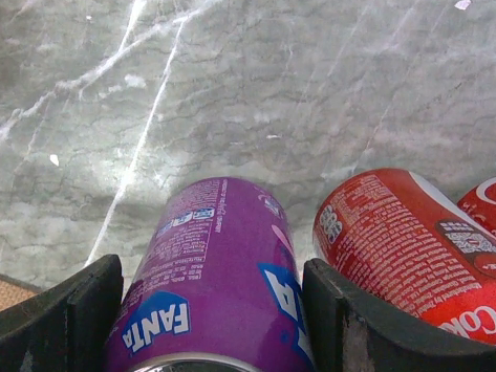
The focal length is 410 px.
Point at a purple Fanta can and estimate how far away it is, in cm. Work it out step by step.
Pixel: (222, 260)
Endpoints: (115, 322), (303, 322)
Apparent size = 303 - 115 = 188 px
Physical size ≈ 5.5 cm
Depth = focal length × physical size / apparent size = 410 × 5.5 / 188 = 12.0 cm
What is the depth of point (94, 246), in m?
0.215
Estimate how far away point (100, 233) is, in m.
0.212
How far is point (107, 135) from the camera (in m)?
0.189
